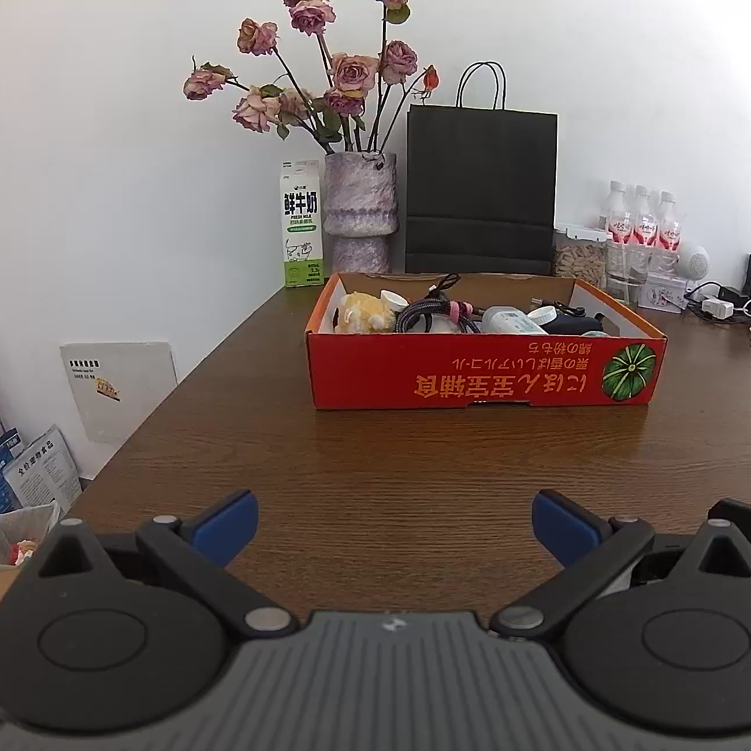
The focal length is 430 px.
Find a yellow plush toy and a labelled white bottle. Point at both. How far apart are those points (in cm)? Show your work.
Yellow plush toy: pixel (362, 313), depth ~ 39.2 cm
Labelled white bottle: pixel (670, 230), depth ~ 71.5 cm
Difference in the image plane ~ 64.7 cm
Depth difference = 71.5 - 39.2 = 32.3 cm
Distance = sqrt(difference in the image plane**2 + depth difference**2) = sqrt(64.7**2 + 32.3**2) = 72.3 cm
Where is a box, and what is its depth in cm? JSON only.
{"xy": [356, 371], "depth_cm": 35.7}
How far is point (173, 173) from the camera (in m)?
0.775
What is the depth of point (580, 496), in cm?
27.4
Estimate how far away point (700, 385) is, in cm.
42.2
